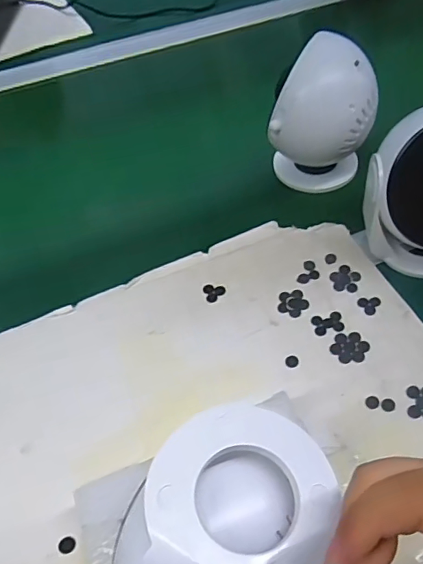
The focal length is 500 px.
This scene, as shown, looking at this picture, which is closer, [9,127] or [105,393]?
[105,393]

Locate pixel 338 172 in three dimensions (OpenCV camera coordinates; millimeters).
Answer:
(132, -109, 513)

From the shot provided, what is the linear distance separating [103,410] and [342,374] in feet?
0.60

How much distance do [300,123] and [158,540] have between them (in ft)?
1.20

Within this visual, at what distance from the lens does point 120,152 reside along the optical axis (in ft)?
4.24

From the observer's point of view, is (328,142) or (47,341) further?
(328,142)

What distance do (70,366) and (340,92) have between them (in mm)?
316

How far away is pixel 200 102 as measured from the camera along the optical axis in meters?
1.25

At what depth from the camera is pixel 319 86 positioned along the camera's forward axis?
0.43 meters

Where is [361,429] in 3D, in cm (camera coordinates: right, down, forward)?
(10.8, 10.6, 33.3)

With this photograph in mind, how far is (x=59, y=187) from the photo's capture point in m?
1.31

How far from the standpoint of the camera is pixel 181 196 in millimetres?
1353

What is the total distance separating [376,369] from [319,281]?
3.83 inches

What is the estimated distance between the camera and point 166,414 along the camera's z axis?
371 millimetres

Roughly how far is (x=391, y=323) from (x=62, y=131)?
3.424ft

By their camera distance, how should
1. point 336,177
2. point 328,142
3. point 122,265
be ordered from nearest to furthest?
point 328,142 → point 336,177 → point 122,265

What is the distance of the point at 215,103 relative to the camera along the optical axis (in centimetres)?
124.3

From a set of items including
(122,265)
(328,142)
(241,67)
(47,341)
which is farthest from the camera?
(122,265)

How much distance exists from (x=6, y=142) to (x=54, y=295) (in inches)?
15.39

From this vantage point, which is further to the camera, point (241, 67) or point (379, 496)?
point (241, 67)

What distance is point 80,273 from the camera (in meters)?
1.41

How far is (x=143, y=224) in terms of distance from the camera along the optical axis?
136.6 cm

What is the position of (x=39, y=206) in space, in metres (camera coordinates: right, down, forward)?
(-0.407, -0.172, 1.333)
